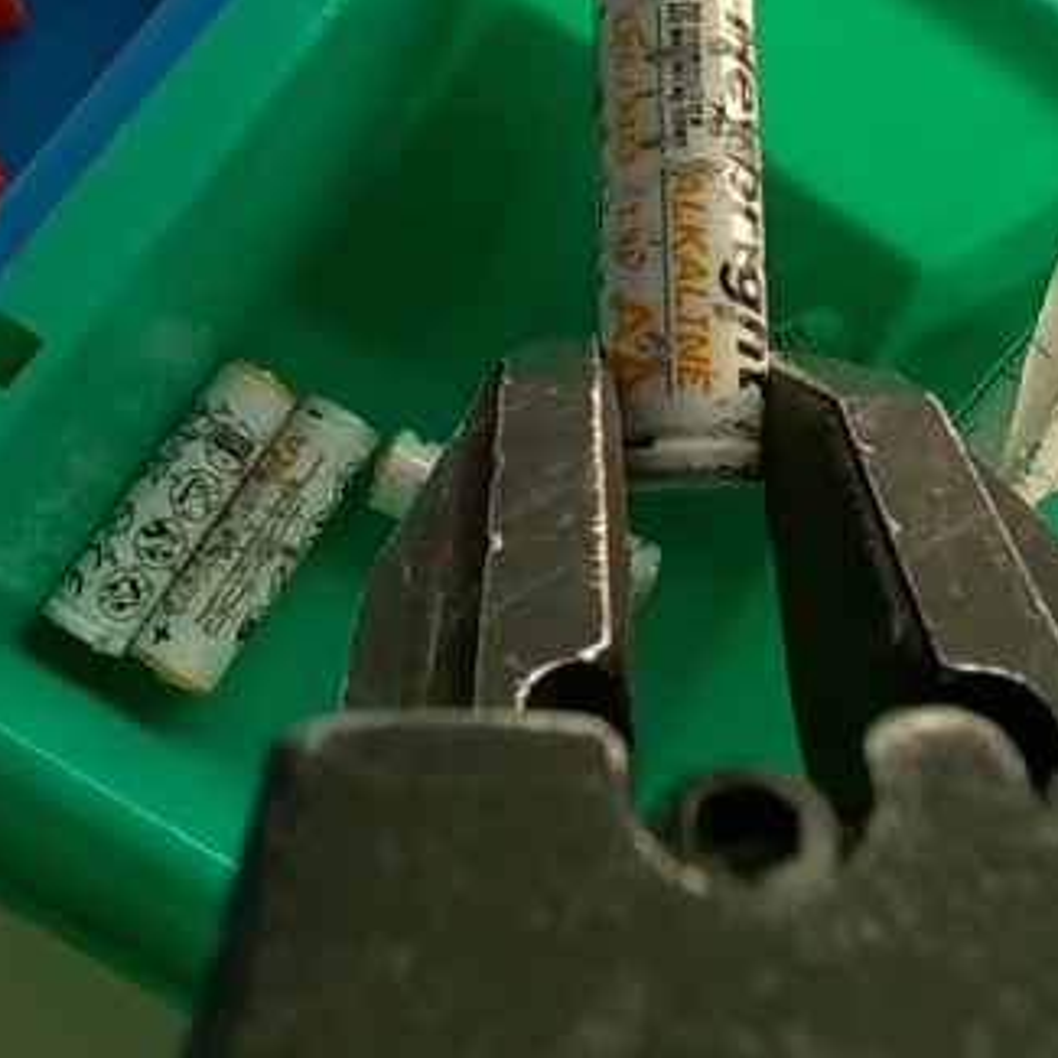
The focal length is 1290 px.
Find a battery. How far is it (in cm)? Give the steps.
Location: (678, 89)
Edges: (601, 196), (760, 193)
Size in the image = √((760 - 601)² + (196 - 193)²) = 159 px
Real size ≈ 1.4 cm
Depth = focal length × real size / size in the image = 1290 × 1.4 / 159 = 11.4 cm
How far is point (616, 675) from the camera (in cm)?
6.5
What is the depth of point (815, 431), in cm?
9.6
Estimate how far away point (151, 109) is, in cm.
13.1
